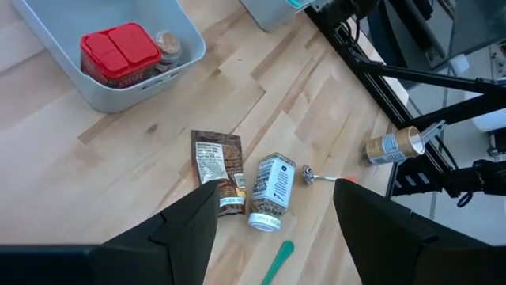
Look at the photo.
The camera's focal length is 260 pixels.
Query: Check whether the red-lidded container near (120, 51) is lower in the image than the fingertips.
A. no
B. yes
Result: A
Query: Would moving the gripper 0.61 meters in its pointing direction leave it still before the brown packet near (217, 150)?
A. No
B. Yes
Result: A
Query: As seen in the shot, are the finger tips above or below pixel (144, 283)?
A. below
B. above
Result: B
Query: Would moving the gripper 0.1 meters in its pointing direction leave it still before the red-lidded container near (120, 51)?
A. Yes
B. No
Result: A
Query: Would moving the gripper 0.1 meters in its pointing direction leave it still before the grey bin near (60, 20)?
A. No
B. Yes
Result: B
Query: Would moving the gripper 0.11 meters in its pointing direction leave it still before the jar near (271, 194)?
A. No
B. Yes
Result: B
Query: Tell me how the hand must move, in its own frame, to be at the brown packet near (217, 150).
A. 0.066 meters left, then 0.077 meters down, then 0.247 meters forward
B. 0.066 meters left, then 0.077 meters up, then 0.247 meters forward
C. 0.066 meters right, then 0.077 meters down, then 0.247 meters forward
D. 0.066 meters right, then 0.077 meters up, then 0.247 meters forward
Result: A
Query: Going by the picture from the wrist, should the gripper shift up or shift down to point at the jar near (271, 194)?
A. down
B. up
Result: A
